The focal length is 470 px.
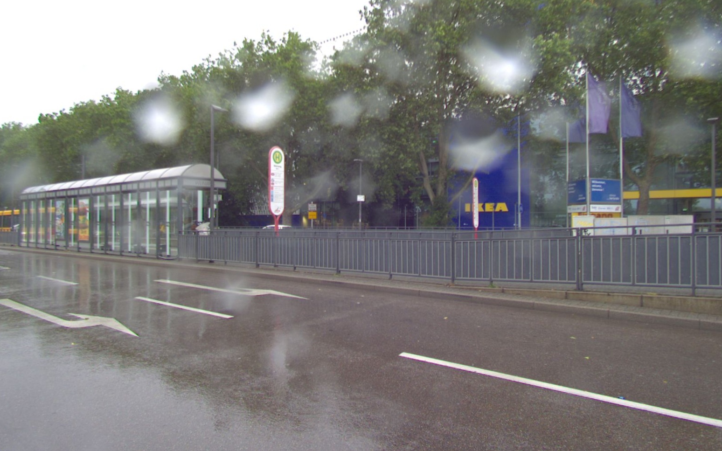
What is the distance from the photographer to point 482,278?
8.28 metres

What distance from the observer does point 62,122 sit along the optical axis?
206 feet

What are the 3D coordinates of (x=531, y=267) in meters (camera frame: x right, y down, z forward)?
(2.80, 0.67, 7.77)

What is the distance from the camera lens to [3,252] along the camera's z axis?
79.5 ft

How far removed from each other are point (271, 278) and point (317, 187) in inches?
1535

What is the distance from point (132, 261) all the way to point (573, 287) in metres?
13.6

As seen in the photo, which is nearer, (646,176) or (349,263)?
(349,263)

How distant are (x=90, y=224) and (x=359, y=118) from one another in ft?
66.3

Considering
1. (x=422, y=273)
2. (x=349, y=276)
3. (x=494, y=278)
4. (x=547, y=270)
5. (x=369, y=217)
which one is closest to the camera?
(x=547, y=270)

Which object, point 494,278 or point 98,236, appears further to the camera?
point 98,236

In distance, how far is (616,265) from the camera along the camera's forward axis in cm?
705

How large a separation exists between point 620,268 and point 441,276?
2924 mm

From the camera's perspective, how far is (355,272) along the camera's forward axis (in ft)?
33.6

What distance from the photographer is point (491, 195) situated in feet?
196

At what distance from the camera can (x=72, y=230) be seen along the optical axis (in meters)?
20.2

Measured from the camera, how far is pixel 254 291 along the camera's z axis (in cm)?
1201

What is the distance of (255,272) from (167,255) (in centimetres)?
517

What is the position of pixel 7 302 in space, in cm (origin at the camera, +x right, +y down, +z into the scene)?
(-655, 139, 841)

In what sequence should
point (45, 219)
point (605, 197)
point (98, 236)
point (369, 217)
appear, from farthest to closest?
point (369, 217)
point (605, 197)
point (45, 219)
point (98, 236)

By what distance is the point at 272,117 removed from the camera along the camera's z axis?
38295 mm

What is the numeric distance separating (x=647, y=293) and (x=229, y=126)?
40092 mm

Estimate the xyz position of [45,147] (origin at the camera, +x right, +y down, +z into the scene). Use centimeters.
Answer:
(-4053, -974, 5800)

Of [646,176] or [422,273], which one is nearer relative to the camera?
[422,273]
